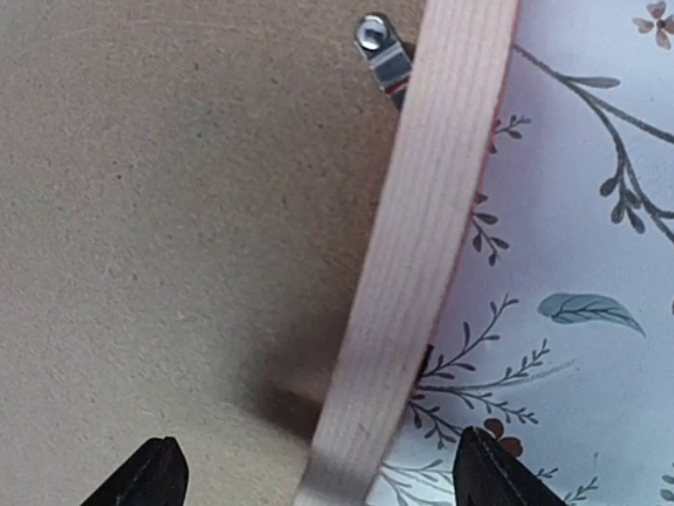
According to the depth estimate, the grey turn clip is 9.2 cm from the camera.
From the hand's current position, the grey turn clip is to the right.
